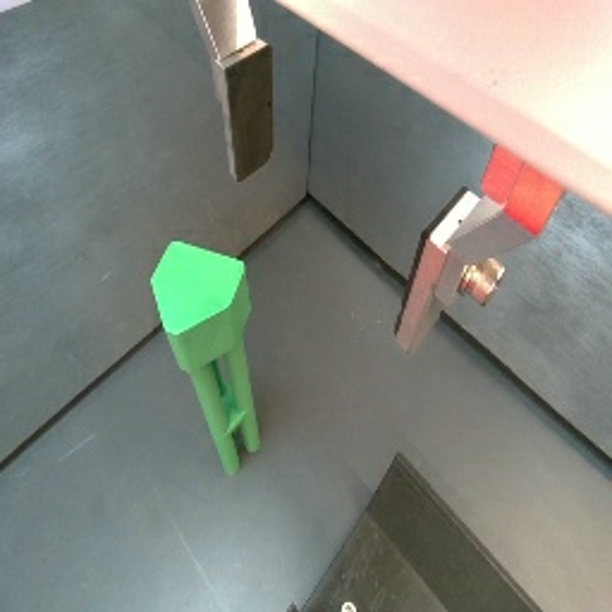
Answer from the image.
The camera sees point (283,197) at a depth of 394 mm.
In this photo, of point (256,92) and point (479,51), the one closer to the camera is point (479,51).
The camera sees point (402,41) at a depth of 73 mm.
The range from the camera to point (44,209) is 286 mm.
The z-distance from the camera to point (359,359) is 326 mm.
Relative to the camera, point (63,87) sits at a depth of 290 mm.
